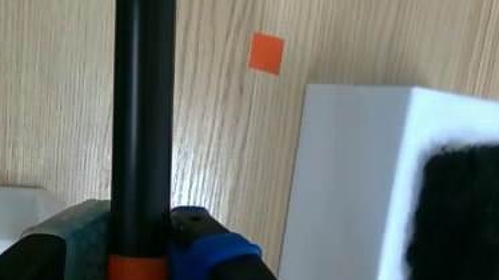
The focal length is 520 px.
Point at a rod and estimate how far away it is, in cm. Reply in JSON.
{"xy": [146, 11], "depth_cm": 9.7}
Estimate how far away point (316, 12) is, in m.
0.29
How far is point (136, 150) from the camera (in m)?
0.10
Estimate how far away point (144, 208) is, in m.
0.10
